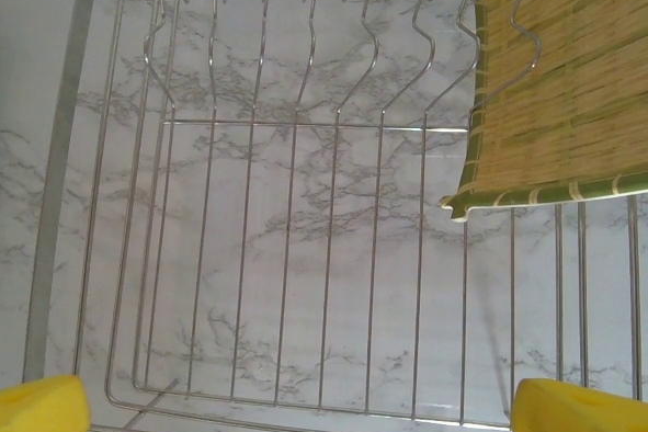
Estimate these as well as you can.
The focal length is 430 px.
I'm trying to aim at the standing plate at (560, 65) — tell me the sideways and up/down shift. Go 0.146m to the right and 0.057m up.
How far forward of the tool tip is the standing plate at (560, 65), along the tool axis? Estimated 0.191m.
